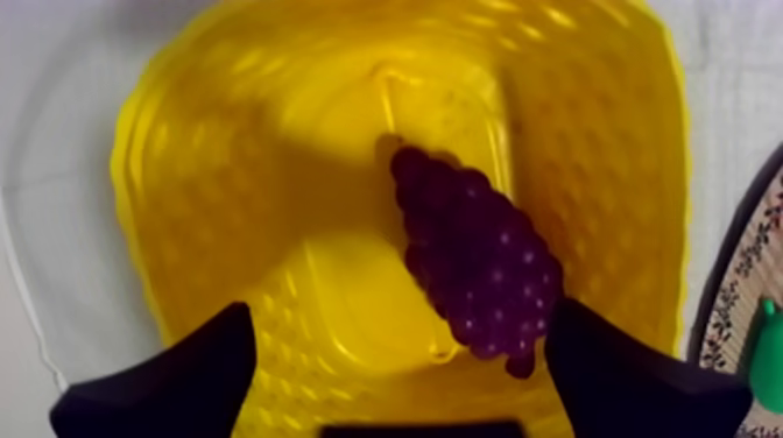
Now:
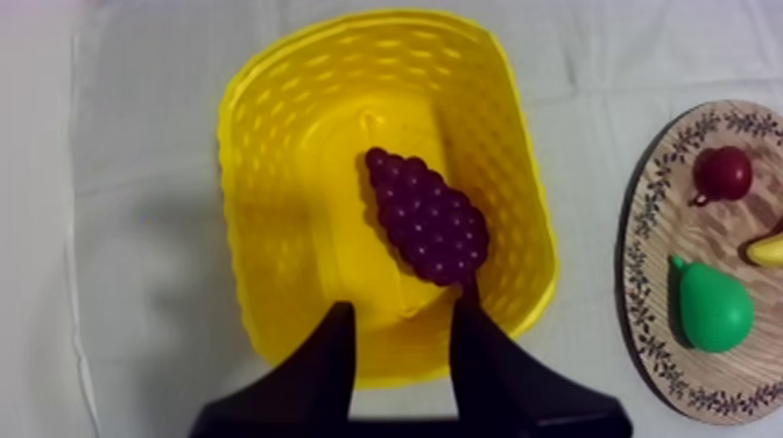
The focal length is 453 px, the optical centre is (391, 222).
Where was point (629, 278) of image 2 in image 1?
[714, 324]
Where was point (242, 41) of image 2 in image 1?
out of view
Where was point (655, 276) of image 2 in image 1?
[739, 319]
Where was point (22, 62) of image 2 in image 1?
out of view
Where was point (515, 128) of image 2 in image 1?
[664, 214]
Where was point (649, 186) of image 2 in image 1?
[766, 213]
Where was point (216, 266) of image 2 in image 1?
hidden
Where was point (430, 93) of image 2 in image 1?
[497, 50]
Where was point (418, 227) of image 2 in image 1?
[468, 291]
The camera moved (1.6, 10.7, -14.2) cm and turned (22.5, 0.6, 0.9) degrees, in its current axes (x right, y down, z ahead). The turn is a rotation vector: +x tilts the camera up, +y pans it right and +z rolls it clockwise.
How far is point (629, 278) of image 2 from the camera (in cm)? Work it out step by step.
Match in image 1: (714, 324)
Lens distortion: too large to triangulate
Depth ≈ 34.3 cm
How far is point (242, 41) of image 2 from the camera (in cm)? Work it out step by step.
Match in image 1: out of view, so can't triangulate
Depth ≈ 39.8 cm
